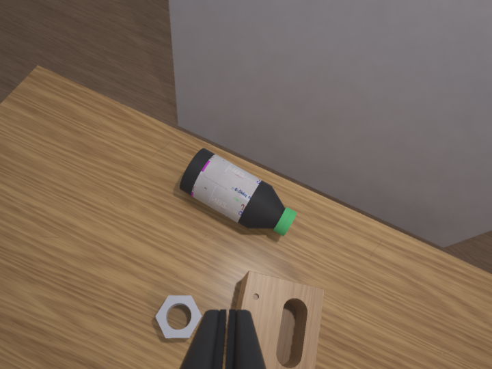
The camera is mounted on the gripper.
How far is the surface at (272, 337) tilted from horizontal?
0 degrees
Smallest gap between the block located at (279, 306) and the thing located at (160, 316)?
3.3 cm
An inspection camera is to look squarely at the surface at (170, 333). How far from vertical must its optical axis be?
0 degrees
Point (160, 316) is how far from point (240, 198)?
13.8 cm
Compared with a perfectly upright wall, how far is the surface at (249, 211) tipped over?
47 degrees
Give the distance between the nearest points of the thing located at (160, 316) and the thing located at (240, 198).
8.9 cm
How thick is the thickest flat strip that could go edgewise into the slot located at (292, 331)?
2.4 cm
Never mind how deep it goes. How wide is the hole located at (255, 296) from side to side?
0.6 cm
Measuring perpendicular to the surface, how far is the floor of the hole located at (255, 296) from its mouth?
0.3 cm
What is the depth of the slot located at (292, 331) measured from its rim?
3.9 cm
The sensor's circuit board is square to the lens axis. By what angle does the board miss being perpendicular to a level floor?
65 degrees
